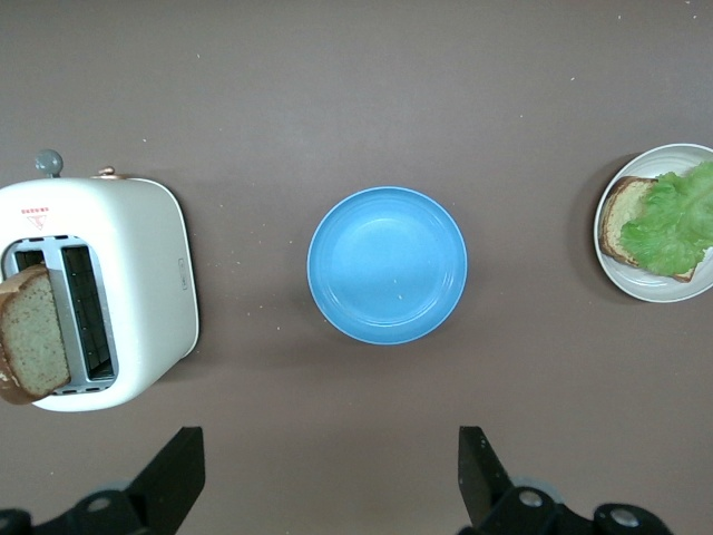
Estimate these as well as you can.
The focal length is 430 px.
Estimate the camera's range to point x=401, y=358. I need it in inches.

22.8 inches

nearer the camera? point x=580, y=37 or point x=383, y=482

Point x=580, y=37

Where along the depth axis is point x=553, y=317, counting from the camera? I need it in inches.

22.7 inches

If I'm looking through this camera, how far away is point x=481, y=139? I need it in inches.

21.0 inches

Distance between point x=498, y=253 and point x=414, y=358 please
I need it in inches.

6.9 inches

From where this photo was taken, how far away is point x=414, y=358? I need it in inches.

22.8 inches

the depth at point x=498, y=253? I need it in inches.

22.0 inches

